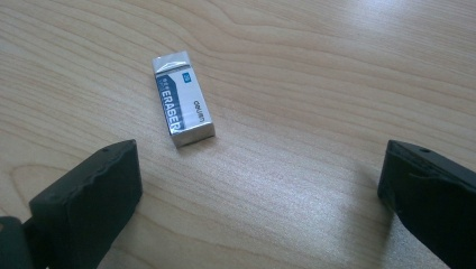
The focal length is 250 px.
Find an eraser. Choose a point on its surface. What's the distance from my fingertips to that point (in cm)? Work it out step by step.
Where the fingertips would meet: at (256, 148), depth ≈ 11.2 cm
Eraser: at (183, 99), depth ≈ 10.3 cm
Forward = object depth − fingertip depth = 10.3 − 11.2 = -0.9 cm
Right of the fingertips ≈ -3.2 cm
Down from the fingertips ≈ -2.1 cm
Distance = √(forward² + right² + down²) = √((-0.9)² + (-3.2)² + (-2.1)²) = 3.9 cm
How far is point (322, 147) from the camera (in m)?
0.106
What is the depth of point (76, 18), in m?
0.143
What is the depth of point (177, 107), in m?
0.102
